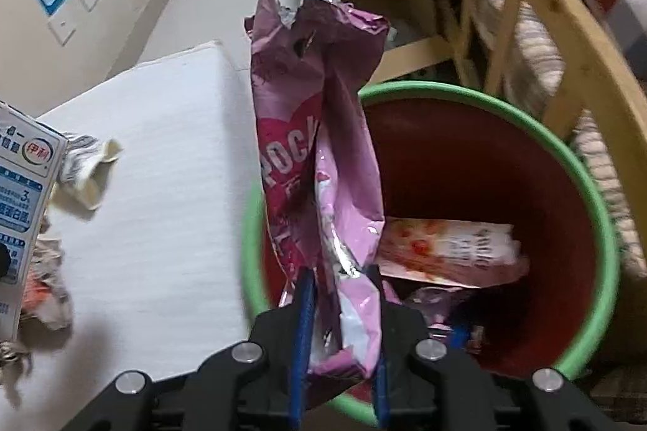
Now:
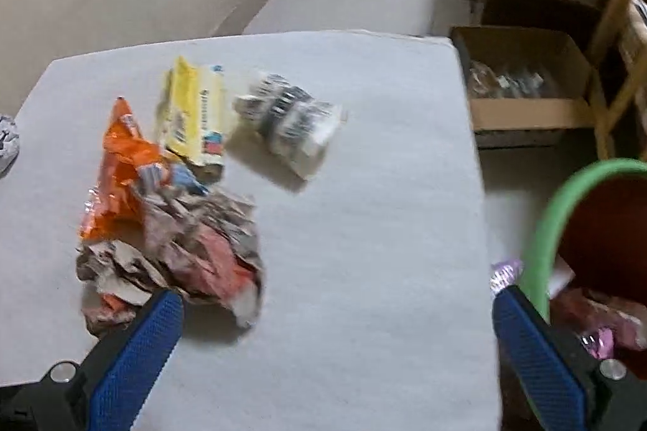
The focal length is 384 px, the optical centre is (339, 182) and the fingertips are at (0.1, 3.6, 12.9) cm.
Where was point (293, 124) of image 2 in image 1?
[69, 170]
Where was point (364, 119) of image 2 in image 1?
[139, 141]
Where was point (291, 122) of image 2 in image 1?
[68, 168]
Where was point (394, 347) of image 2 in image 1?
[159, 327]
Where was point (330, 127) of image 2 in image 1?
[93, 162]
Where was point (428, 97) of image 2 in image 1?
[188, 103]
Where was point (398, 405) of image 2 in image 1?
[168, 376]
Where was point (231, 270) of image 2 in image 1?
[31, 290]
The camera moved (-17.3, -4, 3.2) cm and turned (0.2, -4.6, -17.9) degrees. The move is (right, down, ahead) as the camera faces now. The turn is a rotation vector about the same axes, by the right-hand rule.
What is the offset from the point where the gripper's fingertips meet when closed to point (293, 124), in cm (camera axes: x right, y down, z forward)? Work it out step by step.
In image 1: (69, 170)
Lens distortion: too large to triangulate
Depth by eye ≈ 27.3 cm
Right of the camera = (x − centre x) × depth / focal length = (293 − 339) × 27.3 / 384 = -3.3 cm
Down from the camera = (y − centre y) × depth / focal length = (124 − 182) × 27.3 / 384 = -4.1 cm
Offset = (right, down, depth) − fingertips = (-3.3, -4.1, 27.3) − (0.1, 3.6, 12.9) = (-3.4, -7.7, 14.4) cm
Would closing now pinch that exact spot? no
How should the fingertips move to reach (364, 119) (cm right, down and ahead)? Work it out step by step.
In image 1: (139, 141)
Lens distortion: too large to triangulate
Depth by eye ≈ 32.5 cm
Right of the camera = (x − centre x) × depth / focal length = (364 − 339) × 32.5 / 384 = 2.1 cm
Down from the camera = (y − centre y) × depth / focal length = (119 − 182) × 32.5 / 384 = -5.3 cm
Offset = (right, down, depth) − fingertips = (2.1, -5.3, 32.5) − (0.1, 3.6, 12.9) = (2.0, -8.9, 19.6) cm
Would closing now pinch that exact spot? no
